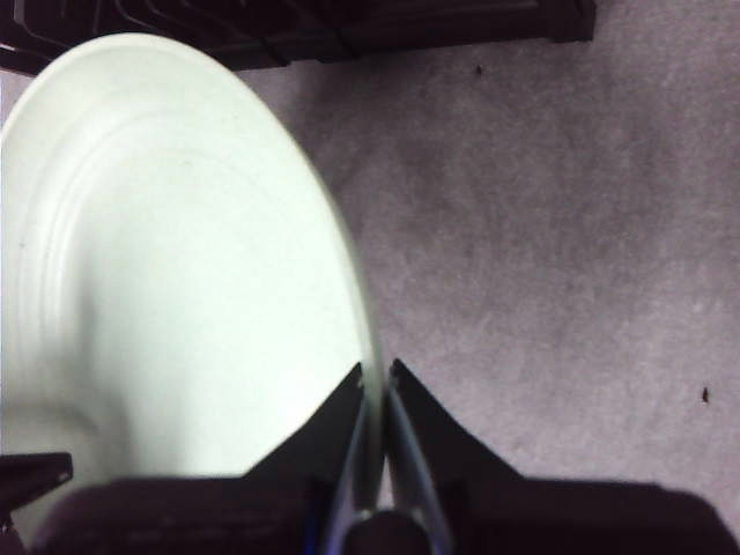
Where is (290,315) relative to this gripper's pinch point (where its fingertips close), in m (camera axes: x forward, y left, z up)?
(0.026, 0.027, 0.014)

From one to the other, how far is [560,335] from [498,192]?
0.069 metres

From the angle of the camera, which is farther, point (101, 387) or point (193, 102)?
point (101, 387)

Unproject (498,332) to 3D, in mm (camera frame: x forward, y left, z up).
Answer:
(240, -55, -26)

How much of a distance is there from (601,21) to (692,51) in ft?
0.121

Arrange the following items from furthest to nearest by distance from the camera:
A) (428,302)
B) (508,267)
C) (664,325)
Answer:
1. (428,302)
2. (508,267)
3. (664,325)

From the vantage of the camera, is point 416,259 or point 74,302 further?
point 416,259

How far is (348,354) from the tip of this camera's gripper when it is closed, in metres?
0.015

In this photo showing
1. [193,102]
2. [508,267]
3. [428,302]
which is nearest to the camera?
[193,102]

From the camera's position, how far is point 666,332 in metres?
0.206

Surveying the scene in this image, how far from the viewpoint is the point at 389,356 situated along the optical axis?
0.271 metres

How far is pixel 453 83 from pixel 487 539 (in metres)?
0.228

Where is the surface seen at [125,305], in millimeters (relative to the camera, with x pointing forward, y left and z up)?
(208, 101, -12)

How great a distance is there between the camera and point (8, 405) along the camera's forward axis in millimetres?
223

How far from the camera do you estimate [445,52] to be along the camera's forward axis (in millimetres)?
249

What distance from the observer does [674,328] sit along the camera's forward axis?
0.204 meters

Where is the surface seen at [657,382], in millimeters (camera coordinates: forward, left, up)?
(208, -110, -42)

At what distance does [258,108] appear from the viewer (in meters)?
0.141

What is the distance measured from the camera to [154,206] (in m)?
0.191

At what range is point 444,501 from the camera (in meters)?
0.069

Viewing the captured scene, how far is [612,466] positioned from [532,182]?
0.125 m

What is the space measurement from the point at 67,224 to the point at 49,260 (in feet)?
0.064

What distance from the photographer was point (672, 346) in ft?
0.672

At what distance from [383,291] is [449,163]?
2.87 inches

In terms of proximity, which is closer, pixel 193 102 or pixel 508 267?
pixel 193 102

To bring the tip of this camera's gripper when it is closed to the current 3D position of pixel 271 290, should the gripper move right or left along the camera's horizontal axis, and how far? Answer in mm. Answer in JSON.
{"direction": "left", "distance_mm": 34}

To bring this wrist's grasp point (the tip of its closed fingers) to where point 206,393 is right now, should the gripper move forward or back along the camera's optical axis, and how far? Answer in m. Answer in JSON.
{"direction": "forward", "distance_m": 0.054}
